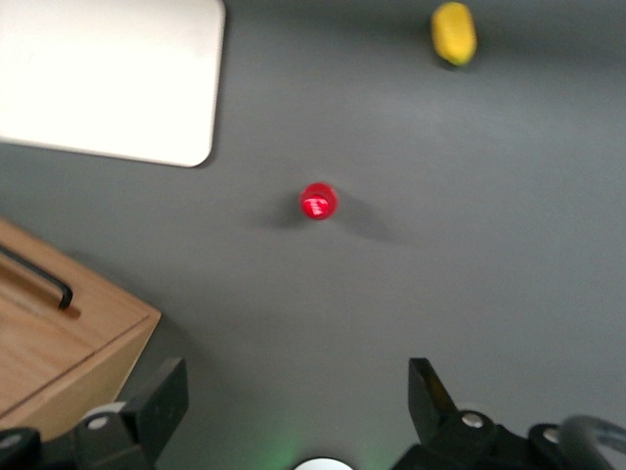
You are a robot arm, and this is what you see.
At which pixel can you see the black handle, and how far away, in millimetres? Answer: (65,290), 541 millimeters
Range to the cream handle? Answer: I don't see any cream handle in this image.
